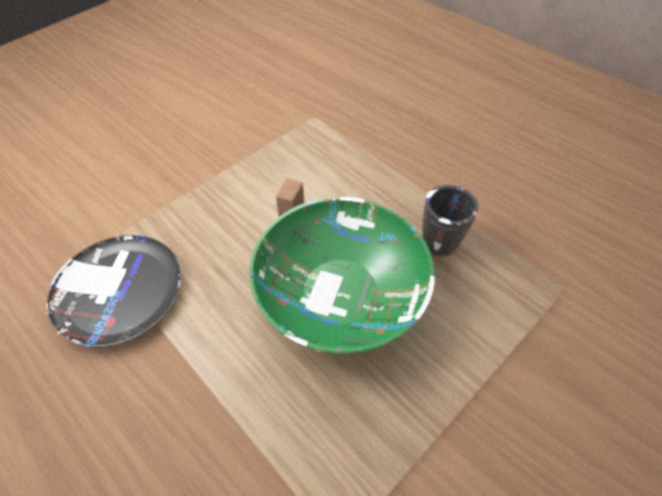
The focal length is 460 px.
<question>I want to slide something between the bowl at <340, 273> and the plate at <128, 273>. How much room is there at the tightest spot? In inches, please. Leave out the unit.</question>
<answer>3.3</answer>
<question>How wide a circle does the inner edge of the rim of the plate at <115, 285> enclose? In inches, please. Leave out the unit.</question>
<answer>5.1</answer>
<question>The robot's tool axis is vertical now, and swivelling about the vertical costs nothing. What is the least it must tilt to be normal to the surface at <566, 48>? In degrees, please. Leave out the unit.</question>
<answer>90</answer>
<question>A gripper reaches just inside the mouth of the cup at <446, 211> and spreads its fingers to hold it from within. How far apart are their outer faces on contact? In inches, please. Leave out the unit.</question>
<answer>1.8</answer>
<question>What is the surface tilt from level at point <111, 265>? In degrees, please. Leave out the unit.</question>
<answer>0</answer>
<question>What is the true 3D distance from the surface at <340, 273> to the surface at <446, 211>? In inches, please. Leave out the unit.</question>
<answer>5.3</answer>
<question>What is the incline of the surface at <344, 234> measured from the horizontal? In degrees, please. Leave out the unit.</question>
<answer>35</answer>
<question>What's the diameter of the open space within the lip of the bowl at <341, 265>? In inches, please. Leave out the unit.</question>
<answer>6.6</answer>
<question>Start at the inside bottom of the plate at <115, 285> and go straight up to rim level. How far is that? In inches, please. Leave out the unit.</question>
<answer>0.3</answer>
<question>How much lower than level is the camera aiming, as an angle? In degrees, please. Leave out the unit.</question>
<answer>54</answer>
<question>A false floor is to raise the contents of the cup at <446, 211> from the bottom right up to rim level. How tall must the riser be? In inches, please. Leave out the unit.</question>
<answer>2.3</answer>
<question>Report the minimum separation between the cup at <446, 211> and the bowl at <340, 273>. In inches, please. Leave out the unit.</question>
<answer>0.6</answer>
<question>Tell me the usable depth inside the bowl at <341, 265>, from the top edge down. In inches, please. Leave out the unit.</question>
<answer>1.8</answer>
